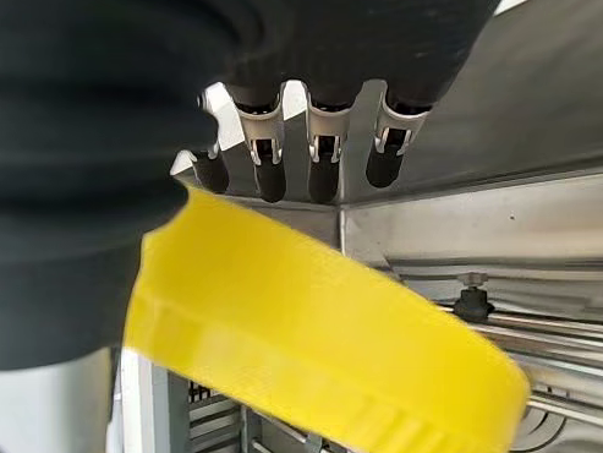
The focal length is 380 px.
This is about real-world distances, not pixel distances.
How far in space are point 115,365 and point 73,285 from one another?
0.061ft

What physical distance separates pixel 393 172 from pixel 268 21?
118mm

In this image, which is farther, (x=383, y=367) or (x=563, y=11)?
(x=563, y=11)

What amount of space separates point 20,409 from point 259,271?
0.061 metres

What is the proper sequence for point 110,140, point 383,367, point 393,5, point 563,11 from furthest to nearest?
point 563,11
point 383,367
point 393,5
point 110,140

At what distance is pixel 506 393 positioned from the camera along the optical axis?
12.3 centimetres

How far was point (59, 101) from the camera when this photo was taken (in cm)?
4.4

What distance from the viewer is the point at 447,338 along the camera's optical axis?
108 millimetres

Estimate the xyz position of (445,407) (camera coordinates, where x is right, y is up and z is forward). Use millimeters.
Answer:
(42, -53, 111)

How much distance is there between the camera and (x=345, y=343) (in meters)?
0.105

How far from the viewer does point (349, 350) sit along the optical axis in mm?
105

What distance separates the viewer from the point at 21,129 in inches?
1.69

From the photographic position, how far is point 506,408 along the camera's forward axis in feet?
0.405

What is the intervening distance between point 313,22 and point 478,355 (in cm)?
10.0

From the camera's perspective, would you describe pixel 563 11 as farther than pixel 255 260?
Yes

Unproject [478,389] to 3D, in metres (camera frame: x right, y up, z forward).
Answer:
(0.053, -0.049, 0.116)

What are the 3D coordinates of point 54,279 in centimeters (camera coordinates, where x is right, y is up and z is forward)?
(-3.3, -0.7, 5.0)

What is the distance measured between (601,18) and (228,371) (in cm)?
16.3

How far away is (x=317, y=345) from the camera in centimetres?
10.5

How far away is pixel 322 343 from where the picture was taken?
0.344 ft

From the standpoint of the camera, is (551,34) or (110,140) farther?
(551,34)

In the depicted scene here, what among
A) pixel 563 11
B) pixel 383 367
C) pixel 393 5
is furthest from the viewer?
pixel 563 11

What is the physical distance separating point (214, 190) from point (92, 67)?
0.142 metres
